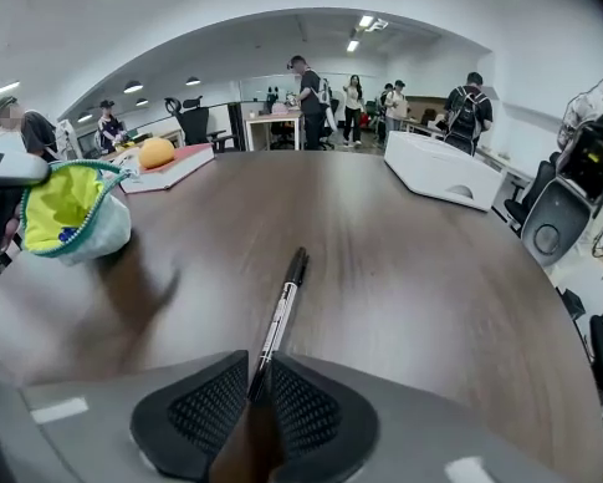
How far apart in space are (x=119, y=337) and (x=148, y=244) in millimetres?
140

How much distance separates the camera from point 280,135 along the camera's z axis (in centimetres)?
388.7

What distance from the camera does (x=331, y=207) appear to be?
0.944 ft

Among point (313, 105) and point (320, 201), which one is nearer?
point (320, 201)

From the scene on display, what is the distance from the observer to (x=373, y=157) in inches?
22.29

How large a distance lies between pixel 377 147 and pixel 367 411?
16.718ft

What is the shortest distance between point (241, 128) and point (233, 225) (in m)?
2.834

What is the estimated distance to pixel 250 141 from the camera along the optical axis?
8.617ft

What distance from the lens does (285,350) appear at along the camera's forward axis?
4.67 inches

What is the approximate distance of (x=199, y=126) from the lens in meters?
1.972

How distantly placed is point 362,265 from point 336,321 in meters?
0.073

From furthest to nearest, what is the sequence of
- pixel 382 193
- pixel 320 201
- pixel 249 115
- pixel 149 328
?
pixel 249 115, pixel 382 193, pixel 320 201, pixel 149 328

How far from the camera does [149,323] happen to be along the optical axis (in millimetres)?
118

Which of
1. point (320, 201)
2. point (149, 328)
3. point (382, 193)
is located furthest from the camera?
point (382, 193)

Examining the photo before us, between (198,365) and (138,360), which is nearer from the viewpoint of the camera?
(198,365)

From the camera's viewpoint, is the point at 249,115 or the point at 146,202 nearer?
the point at 146,202

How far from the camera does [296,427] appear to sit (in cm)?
6.8

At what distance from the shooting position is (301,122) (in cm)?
286.3

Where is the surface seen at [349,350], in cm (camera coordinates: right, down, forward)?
(3.8, 7.7, 12.3)

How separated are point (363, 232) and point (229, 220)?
0.180m

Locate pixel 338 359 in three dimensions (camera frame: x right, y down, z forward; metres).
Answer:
(0.029, 0.080, 0.117)

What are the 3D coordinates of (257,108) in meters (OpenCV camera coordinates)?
(-0.661, -2.338, 2.904)

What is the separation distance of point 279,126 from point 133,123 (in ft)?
12.044
